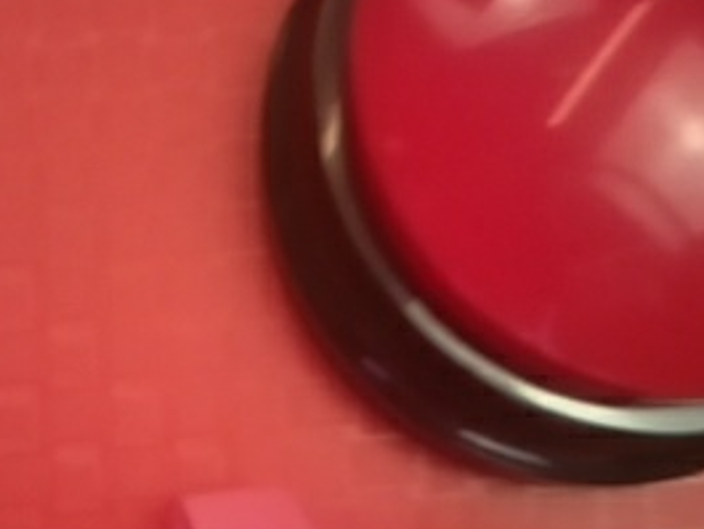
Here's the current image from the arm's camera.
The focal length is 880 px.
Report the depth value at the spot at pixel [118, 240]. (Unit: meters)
~0.120 meters
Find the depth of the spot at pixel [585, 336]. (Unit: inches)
~3.6 inches
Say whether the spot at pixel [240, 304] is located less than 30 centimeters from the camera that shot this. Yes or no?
Yes
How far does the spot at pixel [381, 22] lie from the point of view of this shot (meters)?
~0.095 meters
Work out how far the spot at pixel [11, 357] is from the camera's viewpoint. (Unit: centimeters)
~11.4 centimeters
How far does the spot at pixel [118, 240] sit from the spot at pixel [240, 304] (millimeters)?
~19 millimeters
